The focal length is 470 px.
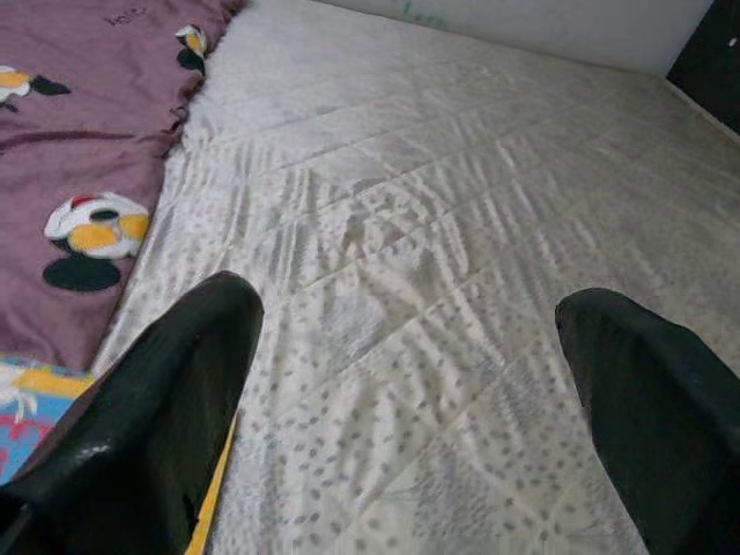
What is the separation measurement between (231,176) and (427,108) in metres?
0.44

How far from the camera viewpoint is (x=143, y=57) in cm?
72.7

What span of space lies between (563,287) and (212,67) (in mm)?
678

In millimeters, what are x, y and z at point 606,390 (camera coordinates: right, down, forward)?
(43, 21, 85)

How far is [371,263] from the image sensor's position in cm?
53.5

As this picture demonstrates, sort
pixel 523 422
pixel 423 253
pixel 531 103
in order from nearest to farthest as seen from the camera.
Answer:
pixel 523 422 → pixel 423 253 → pixel 531 103

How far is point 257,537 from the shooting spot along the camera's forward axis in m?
0.31

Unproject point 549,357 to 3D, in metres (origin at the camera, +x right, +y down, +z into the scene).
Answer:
(0.184, 0.087, 0.484)

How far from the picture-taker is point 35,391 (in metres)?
0.32

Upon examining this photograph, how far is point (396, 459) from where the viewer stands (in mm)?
372

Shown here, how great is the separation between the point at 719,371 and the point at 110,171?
579 millimetres

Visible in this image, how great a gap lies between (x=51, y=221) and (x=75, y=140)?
0.15 meters

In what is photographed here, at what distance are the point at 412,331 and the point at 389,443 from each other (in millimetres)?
124

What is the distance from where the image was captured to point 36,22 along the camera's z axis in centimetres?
74.4

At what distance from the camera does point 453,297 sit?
519 millimetres

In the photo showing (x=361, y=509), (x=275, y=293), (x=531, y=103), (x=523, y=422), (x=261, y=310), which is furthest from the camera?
(x=531, y=103)

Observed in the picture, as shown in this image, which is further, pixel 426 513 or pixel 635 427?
pixel 426 513

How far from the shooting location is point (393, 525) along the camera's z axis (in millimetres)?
336

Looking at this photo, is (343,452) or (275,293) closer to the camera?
(343,452)

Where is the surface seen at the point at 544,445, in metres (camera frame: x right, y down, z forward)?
(0.150, 0.149, 0.408)

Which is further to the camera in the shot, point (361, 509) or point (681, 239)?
point (681, 239)

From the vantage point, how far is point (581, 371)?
0.10m

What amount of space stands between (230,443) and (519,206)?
522mm
